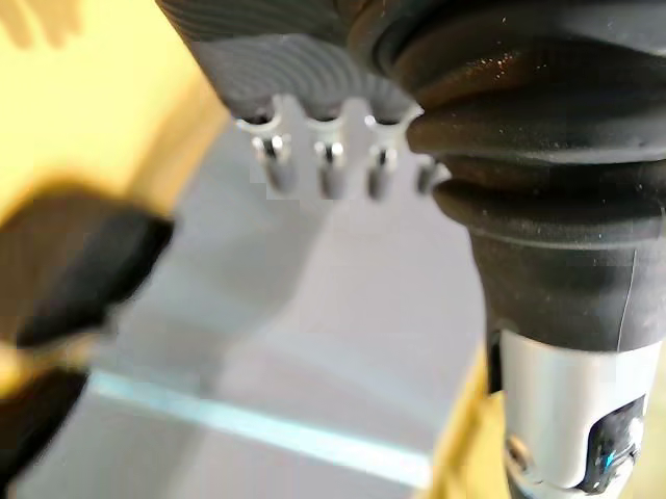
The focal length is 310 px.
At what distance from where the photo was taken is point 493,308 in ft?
0.23

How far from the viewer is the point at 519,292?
63 mm

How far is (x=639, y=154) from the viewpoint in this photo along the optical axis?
0.05m

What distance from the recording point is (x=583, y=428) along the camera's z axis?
6.3 cm

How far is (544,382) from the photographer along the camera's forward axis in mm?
65

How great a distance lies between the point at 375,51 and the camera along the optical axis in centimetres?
6.6

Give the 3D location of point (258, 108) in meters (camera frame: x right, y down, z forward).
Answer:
(-0.028, -0.051, 0.107)

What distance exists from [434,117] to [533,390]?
0.06m

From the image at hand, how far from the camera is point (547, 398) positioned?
65 mm

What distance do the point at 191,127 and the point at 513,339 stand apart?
44.5 cm

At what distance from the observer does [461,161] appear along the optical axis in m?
0.06

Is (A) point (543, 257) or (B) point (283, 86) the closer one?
(A) point (543, 257)

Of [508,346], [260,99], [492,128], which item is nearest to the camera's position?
[492,128]

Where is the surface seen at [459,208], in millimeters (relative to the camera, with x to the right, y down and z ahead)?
(25, -11, 66)

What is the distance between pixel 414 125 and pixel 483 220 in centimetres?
2.7

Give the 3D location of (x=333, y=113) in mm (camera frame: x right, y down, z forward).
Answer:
(-3, -55, 118)

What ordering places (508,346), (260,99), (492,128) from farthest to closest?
(260,99) → (508,346) → (492,128)

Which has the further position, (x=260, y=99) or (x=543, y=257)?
(x=260, y=99)

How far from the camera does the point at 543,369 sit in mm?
64

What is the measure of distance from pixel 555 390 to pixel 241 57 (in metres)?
0.11

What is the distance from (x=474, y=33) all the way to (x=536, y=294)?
0.151 feet
